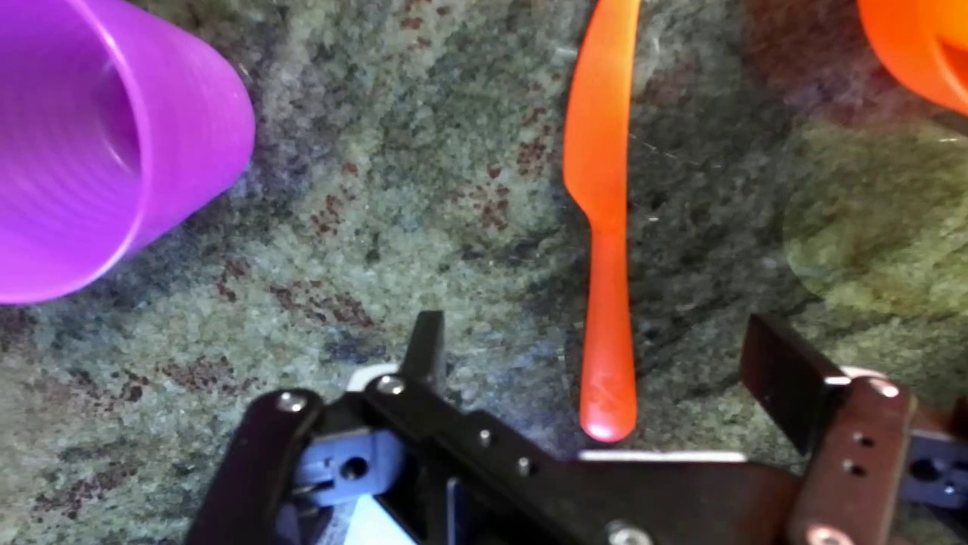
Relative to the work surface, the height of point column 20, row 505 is 0.0 cm.
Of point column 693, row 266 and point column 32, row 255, point column 32, row 255 is higher.
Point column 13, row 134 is 3.8 cm above the work surface.
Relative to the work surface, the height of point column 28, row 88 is 3.1 cm.
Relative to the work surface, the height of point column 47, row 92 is 2.4 cm.
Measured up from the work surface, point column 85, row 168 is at 1.9 cm.
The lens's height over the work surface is 20.5 cm.
